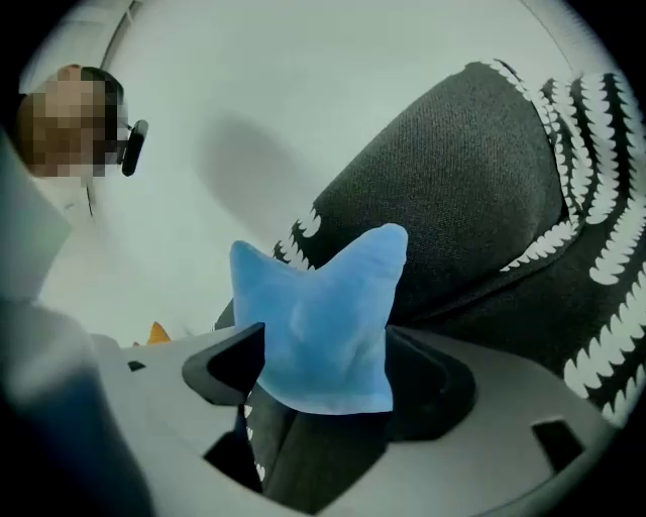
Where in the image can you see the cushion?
(323, 324)

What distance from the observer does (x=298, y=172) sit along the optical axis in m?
0.285

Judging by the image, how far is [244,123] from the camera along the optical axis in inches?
9.83

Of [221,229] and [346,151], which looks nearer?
[346,151]

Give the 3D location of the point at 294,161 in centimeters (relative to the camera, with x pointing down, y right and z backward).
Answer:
(-18.6, -6.2, -27.6)

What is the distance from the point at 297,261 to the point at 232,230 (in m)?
0.233

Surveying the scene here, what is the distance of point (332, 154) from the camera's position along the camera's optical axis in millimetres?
260

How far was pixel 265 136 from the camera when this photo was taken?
0.260 meters

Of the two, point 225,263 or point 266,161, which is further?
point 225,263

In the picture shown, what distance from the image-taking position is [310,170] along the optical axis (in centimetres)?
28.0

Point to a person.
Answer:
[66,116]

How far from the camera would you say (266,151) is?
0.902ft

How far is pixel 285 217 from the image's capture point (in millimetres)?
333

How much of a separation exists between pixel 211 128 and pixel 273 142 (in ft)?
0.622

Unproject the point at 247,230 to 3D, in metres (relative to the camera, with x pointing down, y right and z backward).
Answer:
(-0.059, -0.199, -0.367)

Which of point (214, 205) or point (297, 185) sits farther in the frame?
point (214, 205)

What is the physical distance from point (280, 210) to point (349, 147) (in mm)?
194

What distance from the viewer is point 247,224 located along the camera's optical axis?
1.179 ft

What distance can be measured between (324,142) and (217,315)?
0.795 metres
